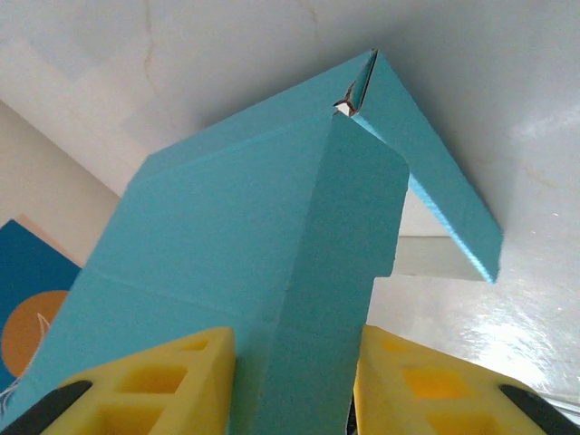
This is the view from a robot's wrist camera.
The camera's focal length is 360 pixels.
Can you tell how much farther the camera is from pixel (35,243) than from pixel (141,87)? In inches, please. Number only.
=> 13.3
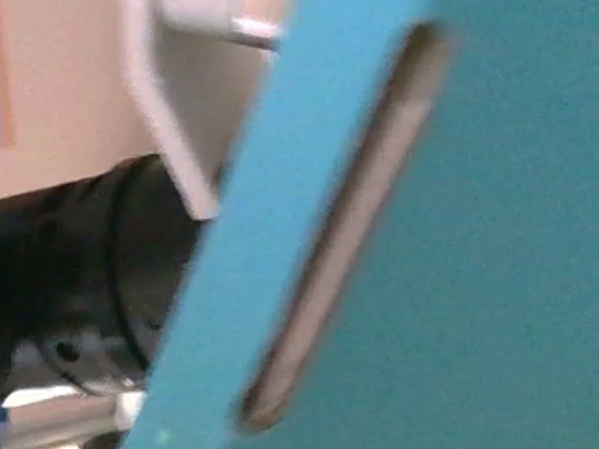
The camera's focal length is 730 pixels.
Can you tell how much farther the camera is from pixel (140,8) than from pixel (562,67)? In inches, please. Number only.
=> 2.1
